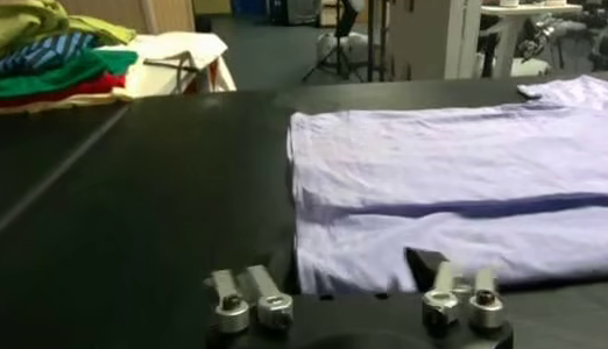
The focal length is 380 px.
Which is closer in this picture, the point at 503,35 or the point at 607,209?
the point at 607,209

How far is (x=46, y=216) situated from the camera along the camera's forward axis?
0.355 metres

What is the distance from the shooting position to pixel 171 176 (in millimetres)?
398

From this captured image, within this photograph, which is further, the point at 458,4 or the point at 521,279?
the point at 458,4

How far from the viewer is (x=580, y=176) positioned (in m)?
0.336

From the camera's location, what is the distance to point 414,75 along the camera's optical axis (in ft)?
5.527

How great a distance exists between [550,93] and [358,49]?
344.7 centimetres

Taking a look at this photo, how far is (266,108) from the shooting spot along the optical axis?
538 mm

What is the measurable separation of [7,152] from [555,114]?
2.197 feet

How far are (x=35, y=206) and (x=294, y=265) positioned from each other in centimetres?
26.0

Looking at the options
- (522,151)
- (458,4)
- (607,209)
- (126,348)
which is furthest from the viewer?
(458,4)

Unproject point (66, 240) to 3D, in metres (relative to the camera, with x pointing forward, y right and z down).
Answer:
(0.322, -0.190, 0.053)

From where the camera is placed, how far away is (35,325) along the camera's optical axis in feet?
0.822

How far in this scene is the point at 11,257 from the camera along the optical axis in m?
0.310

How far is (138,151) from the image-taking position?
452 millimetres

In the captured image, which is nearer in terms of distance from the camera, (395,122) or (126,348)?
(126,348)

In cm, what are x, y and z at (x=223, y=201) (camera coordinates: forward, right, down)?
(35.1, -7.2, 2.4)

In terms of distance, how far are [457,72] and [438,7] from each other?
0.801ft

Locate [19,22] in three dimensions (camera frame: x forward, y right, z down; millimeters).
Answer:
(610, -434, -232)

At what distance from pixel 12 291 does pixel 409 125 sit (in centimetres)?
39.9

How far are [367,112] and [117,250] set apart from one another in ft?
1.081

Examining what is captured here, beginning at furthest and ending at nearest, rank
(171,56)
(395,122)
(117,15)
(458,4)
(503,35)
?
(117,15)
(503,35)
(458,4)
(171,56)
(395,122)

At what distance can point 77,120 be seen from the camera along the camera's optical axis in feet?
1.817
